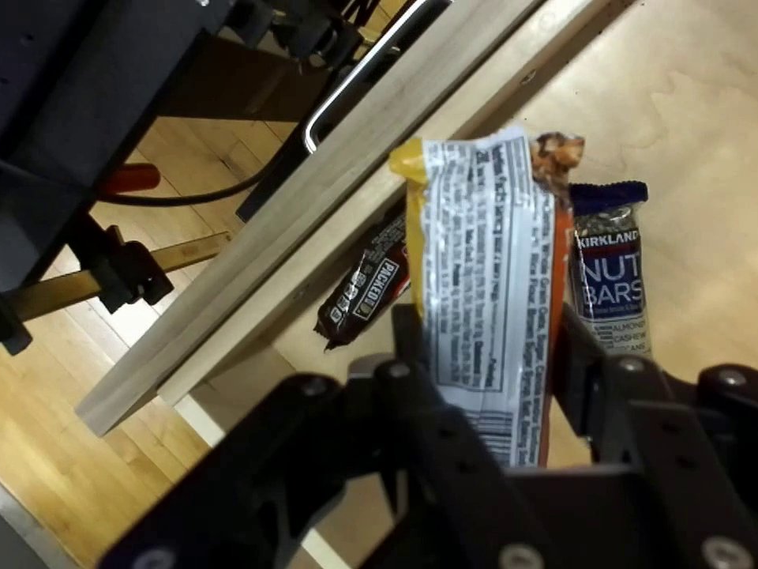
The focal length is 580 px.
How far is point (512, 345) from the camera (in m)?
0.149
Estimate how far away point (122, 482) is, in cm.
136.8
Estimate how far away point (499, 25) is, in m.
0.204
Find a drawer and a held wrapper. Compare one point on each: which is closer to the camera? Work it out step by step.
Drawer: at (752, 159), depth ≈ 28.9 cm
Held wrapper: at (482, 276), depth ≈ 14.5 cm
Comparison: 14.5 < 28.9
Closer: held wrapper
